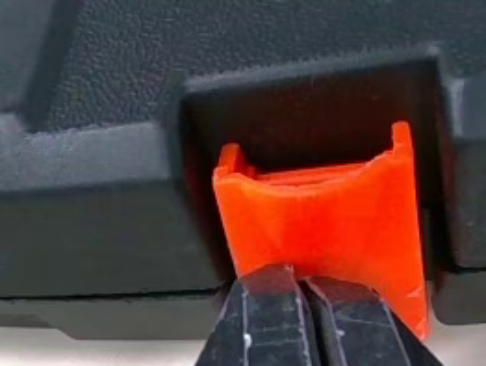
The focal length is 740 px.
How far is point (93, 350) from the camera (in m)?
0.153
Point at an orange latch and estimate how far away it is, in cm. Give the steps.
Pixel: (321, 214)
Opposite edges: (228, 249), (420, 229)
Size in the image = sqrt((420 - 228)**2 + (249 - 229)**2) = 193 px
Actual size ~ 2.6 cm
Distance from the camera = focal length * actual size / size in the image = 740 * 2.6 / 193 = 10.0 cm
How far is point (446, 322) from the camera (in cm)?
13.6
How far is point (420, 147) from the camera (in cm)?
10.1
